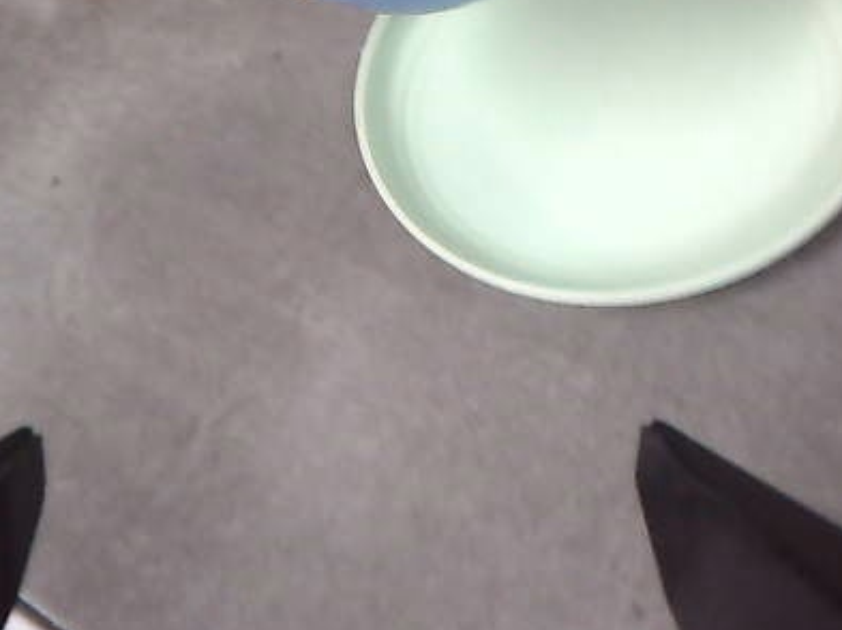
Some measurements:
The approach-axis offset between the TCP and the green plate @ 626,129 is 267 millimeters.
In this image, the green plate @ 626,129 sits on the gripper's right.
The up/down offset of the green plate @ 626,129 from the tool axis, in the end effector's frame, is 32 millimeters down.
